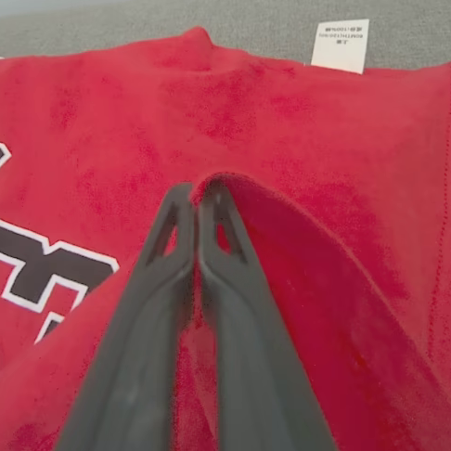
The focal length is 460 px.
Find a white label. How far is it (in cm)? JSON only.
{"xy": [338, 53], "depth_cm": 23.9}
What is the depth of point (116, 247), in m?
0.183
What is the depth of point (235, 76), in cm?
21.2
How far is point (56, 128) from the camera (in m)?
0.210
